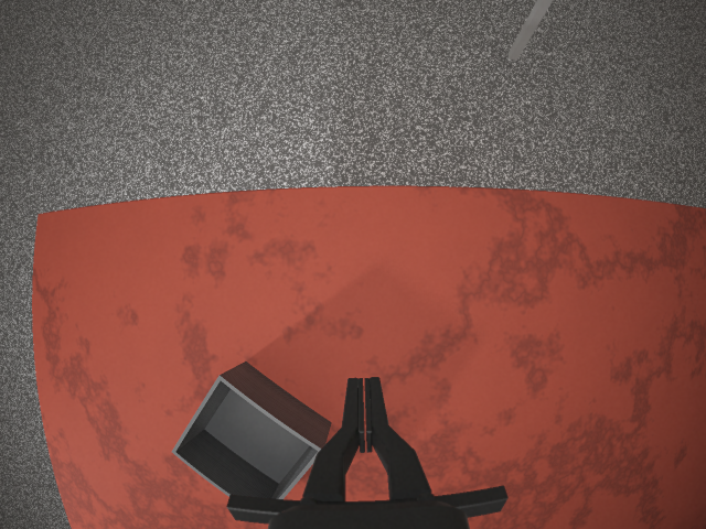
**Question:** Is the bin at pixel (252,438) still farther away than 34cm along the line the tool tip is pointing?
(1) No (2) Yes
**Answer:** 1

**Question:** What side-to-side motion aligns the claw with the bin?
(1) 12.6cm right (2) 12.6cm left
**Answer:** 2

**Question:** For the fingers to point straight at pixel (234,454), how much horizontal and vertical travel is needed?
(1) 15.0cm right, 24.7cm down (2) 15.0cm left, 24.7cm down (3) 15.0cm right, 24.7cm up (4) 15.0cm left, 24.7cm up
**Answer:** 2

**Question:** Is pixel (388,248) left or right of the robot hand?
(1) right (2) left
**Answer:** 1

